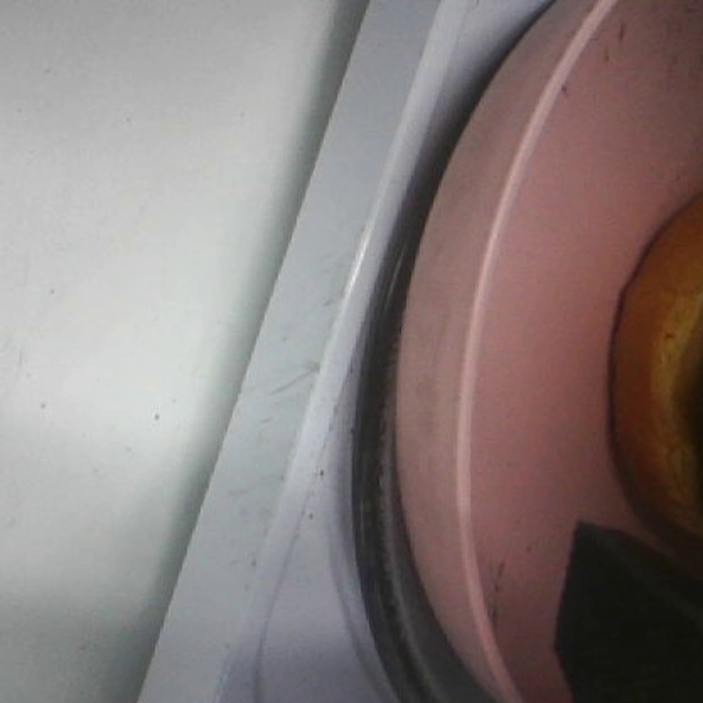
Prompt: gripper-frame offset to the pink plate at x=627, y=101?
(A) right 3.9 inches; up 2.3 inches; forward 5.4 inches
(B) right 3.9 inches; down 2.3 inches; forward 5.4 inches
(C) left 3.9 inches; up 2.3 inches; forward 5.4 inches
(D) left 3.9 inches; down 2.3 inches; forward 5.4 inches
Response: A

